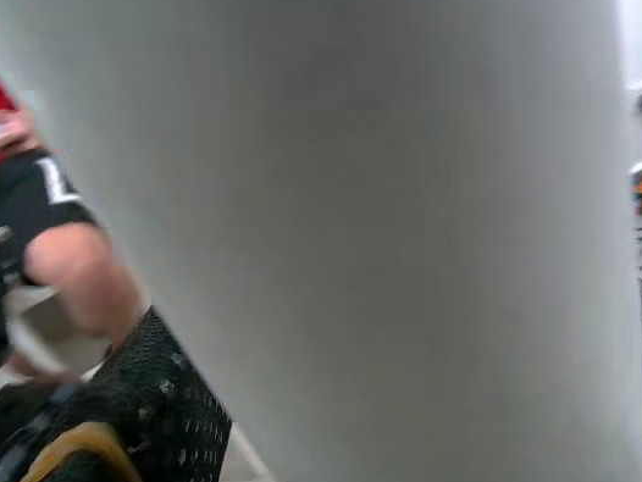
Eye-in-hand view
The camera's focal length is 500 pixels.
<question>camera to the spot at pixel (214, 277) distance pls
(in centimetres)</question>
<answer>That's 4.8 cm.</answer>
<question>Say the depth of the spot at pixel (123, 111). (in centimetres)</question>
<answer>Roughly 4.2 cm from the viewpoint.</answer>
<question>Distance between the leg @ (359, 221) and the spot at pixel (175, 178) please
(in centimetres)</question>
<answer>Straight line: 1.7 cm.</answer>
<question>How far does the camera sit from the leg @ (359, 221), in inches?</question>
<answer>Maybe 1.7 in.</answer>
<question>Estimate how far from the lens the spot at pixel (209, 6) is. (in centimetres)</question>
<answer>Close to 3.7 cm.</answer>
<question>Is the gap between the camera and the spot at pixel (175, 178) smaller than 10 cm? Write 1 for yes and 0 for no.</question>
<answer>1</answer>
